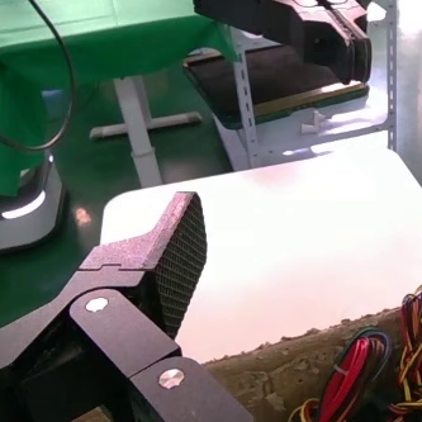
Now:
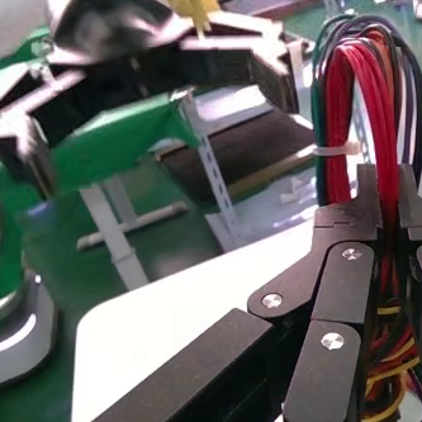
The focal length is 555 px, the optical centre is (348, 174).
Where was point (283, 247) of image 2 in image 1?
[304, 177]
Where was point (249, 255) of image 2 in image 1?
[273, 173]
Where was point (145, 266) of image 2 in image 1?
[159, 166]
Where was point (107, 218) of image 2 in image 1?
[134, 113]
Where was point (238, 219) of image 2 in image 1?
[258, 140]
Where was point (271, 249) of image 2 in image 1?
[295, 171]
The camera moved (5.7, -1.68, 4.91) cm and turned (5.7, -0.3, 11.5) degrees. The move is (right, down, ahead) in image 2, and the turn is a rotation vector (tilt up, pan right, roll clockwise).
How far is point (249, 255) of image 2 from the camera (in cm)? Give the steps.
Same point in image 1: (273, 173)
Lens distortion: small
Without the rotation = (273, 173) rotated by (-5.7, 0.3, -11.5) degrees = (282, 243)
Shift in x = 282 − 249 = 33 px
Pixels from centre = 282 − 348 = -66 px
Depth = (focal length × move right − pixels from centre × move ahead) / shift = (555 × 5.7 − (-66) × 4.91) / 33 = (3163.5 − (-324.06)) / 33 = 3487.56 / 33 = 105.7 cm
